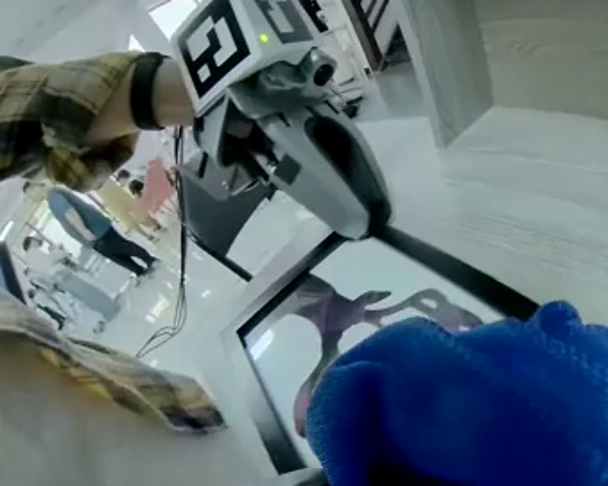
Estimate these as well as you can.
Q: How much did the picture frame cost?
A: The photo can't tell me that.
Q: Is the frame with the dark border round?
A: No, it has straight sides.
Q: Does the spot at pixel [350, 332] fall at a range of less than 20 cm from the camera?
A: Yes.
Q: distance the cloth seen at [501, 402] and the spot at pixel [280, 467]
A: The straight-line distance between the cloth seen at [501, 402] and the spot at pixel [280, 467] is 11.7 cm.
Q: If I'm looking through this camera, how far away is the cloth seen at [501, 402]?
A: The cloth seen at [501, 402] is at a depth of 6.0 cm.
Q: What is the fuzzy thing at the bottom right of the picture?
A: A blue cloth.
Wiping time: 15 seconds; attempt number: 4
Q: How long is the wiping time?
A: 15 seconds.
